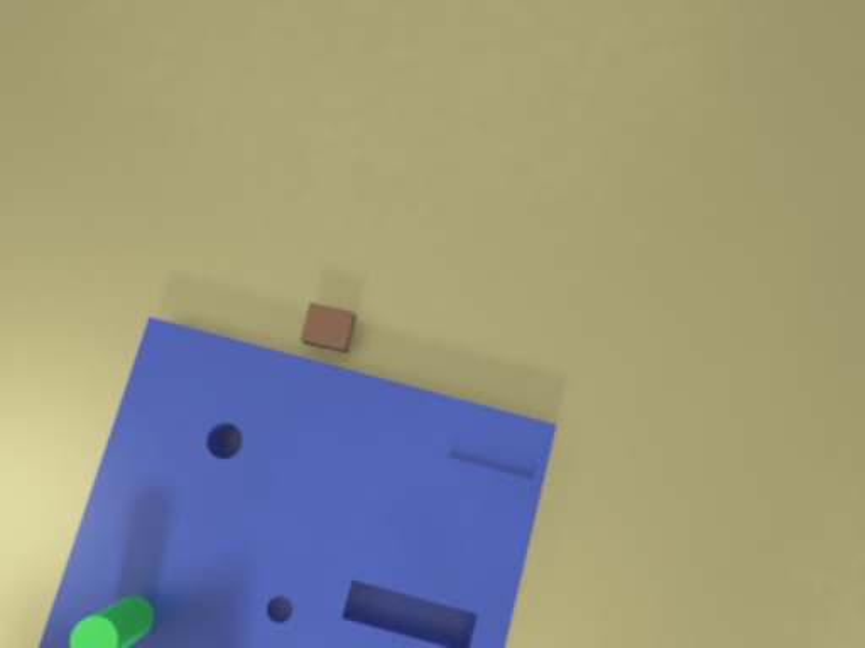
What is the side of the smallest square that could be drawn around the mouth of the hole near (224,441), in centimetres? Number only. 2
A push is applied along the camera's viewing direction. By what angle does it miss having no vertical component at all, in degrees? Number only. 81
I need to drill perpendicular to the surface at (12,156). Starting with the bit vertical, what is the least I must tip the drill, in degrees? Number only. 0
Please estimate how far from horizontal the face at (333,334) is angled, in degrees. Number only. 0
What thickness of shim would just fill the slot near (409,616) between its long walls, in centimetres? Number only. 2
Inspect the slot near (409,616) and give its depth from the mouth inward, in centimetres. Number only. 2
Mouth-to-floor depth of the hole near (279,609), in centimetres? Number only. 1
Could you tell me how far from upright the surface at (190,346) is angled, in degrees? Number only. 90
